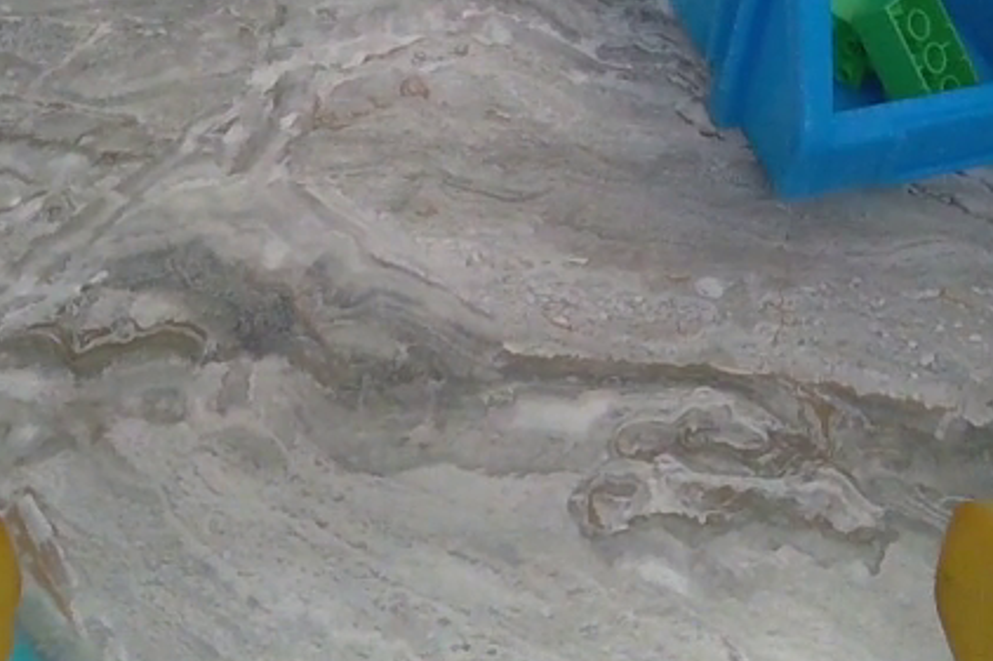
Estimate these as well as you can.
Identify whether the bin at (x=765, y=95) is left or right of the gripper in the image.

right

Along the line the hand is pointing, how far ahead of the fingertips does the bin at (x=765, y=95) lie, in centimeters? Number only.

28

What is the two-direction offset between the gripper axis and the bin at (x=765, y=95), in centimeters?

12 to the right and 4 down

